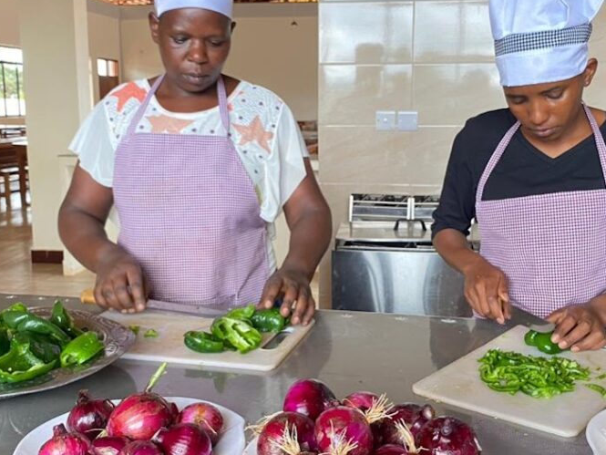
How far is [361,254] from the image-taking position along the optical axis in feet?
10.3

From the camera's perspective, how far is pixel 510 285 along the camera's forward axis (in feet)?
6.36

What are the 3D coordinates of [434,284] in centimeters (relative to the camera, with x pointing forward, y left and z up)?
(313, -59, -25)

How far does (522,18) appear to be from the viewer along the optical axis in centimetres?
162

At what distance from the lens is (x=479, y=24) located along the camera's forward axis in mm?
3560

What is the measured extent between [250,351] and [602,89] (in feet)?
9.17

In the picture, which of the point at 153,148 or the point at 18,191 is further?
the point at 18,191

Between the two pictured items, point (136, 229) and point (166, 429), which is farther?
point (136, 229)

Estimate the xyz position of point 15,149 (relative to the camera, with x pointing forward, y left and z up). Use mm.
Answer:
(10989, 4347, 1174)

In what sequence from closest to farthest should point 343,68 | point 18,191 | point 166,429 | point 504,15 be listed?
point 166,429
point 504,15
point 343,68
point 18,191

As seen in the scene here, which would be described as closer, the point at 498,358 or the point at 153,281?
the point at 498,358

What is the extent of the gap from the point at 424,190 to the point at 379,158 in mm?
293

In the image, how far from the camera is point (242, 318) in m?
1.53

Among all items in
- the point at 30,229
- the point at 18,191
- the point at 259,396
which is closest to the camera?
the point at 259,396

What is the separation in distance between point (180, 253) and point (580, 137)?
1.11 m

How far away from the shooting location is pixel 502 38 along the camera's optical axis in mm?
1675

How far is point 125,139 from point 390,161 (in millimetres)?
2043

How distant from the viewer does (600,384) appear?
1.28m

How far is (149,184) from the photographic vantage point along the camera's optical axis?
190cm

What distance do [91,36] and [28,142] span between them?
11.4m

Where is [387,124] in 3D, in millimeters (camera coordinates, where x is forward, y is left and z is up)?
(3706, -449, 543)

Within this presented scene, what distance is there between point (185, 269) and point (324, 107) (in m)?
2.04

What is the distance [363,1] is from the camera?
3.65 metres
